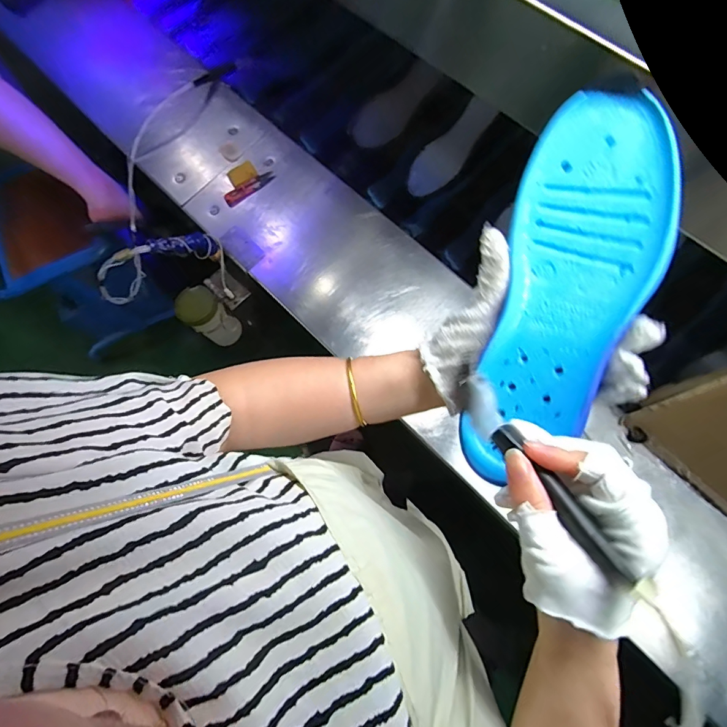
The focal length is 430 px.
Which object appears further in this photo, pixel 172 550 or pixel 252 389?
pixel 252 389

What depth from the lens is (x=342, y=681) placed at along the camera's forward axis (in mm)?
190

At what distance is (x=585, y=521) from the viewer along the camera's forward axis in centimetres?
22.7

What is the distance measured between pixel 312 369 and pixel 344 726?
233 millimetres

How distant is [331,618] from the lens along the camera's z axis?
0.20 metres

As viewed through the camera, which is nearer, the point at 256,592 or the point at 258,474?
the point at 256,592

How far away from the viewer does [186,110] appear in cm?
85.5

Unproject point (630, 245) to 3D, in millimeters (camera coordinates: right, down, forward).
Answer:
(169, -75, 272)

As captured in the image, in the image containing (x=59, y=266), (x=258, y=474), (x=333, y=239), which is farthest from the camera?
(x=59, y=266)

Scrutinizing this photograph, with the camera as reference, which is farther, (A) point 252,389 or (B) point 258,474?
(A) point 252,389

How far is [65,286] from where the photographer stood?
3.901ft

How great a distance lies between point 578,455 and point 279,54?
3.881 ft

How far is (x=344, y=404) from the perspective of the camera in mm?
354

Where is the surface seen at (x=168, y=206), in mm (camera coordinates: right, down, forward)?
(-536, -430, 1179)

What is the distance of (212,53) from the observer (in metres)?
0.99

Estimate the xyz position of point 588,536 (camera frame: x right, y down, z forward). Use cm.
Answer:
(11.7, 9.0, 22.4)

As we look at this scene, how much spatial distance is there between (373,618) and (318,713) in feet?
0.14

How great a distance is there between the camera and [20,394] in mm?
232

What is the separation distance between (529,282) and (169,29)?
1.18 m

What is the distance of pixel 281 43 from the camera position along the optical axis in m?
1.05

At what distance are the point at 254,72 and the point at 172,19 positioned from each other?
267 millimetres

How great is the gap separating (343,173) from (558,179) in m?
0.63

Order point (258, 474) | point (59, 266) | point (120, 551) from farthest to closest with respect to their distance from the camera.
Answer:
point (59, 266), point (258, 474), point (120, 551)
